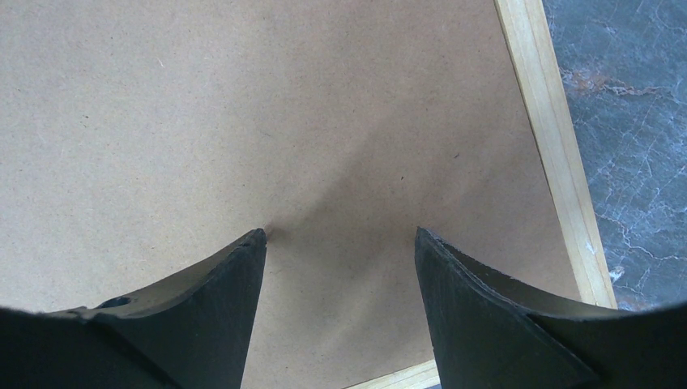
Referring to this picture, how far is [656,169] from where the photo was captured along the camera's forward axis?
158 millimetres

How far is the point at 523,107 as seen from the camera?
15.1 centimetres

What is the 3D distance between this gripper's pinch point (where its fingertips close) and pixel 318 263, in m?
0.024

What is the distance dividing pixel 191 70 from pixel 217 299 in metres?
0.100

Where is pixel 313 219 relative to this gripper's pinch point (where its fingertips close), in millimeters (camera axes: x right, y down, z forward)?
(-12, -6, 12)

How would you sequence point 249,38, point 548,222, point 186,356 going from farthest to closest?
1. point 548,222
2. point 249,38
3. point 186,356

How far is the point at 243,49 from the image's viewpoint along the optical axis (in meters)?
0.144

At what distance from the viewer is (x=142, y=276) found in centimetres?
16.7

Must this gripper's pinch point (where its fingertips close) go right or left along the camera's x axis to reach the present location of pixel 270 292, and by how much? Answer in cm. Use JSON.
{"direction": "left", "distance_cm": 3.3}

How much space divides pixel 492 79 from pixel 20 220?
0.725 feet

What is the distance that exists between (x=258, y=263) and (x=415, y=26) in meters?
0.115

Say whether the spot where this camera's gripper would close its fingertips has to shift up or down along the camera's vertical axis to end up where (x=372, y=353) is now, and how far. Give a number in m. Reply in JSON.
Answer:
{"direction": "down", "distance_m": 0.063}

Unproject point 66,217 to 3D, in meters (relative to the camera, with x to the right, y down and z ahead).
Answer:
(-0.127, 0.010, 0.160)

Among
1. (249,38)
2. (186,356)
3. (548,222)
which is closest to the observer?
(186,356)

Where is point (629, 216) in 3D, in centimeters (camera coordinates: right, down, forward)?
(13.6, 1.0, 16.3)

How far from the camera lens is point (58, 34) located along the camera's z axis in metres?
0.141

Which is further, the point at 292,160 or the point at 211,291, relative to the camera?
the point at 292,160

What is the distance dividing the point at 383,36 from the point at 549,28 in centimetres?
6.9

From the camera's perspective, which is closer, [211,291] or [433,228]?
[211,291]

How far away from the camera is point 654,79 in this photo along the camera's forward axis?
0.485ft

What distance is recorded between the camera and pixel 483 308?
77 millimetres

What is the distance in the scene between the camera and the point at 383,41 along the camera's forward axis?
0.144 meters

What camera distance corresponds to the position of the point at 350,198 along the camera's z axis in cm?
16.1

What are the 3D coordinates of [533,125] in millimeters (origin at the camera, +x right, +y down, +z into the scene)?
(84, -31, 153)

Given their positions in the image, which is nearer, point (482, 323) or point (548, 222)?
point (482, 323)

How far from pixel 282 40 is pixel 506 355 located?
0.135 m

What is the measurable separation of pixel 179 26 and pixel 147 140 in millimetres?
50
